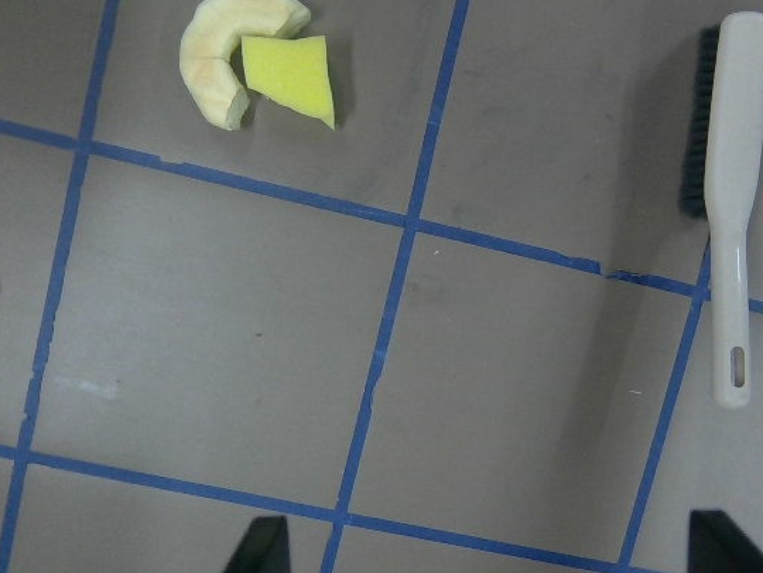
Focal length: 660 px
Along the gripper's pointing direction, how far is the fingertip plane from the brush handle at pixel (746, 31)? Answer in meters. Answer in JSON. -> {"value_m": 0.318}
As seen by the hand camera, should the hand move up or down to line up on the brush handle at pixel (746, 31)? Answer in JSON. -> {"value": "up"}
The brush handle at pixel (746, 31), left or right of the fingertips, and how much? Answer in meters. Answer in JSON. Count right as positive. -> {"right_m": 0.200}
